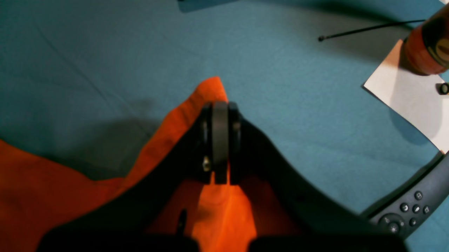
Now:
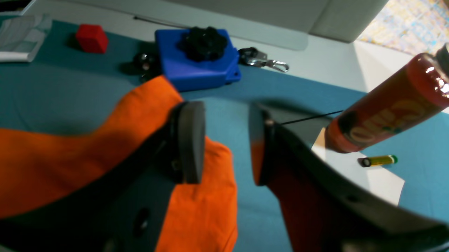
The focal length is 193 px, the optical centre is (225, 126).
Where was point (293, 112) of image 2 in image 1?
[361, 17]
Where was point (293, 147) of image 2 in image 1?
on the gripper
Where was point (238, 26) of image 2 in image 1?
out of view
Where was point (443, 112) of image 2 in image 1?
out of view
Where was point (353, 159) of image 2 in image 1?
[430, 84]
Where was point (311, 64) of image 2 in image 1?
out of view
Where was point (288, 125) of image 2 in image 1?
[350, 35]
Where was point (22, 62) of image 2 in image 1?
out of view
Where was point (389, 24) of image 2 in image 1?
out of view
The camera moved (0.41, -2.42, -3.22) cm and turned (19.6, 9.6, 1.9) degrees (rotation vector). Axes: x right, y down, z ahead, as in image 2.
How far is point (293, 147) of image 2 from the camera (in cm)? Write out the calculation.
Same point in image 1: it moves with the camera, so can't triangulate
Estimated depth: about 7.5 cm
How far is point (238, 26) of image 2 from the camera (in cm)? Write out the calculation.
Same point in image 1: out of view, so can't triangulate
Estimated depth: about 40.6 cm
